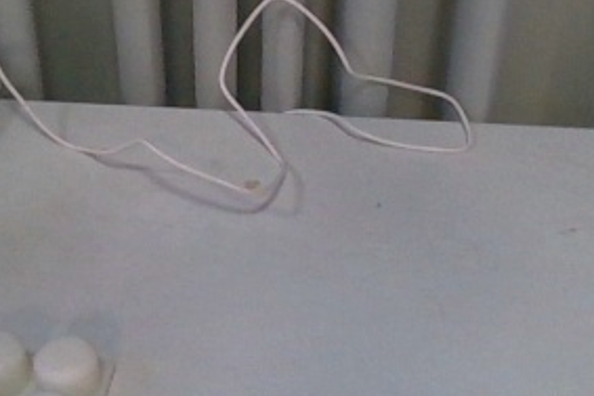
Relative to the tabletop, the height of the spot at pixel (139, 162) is 0.000 m.
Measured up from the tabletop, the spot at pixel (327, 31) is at 0.052 m.
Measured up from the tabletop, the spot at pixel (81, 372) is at 0.023 m.
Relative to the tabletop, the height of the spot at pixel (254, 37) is 0.048 m.
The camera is 0.273 m above the tabletop.
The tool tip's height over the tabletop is 0.202 m.
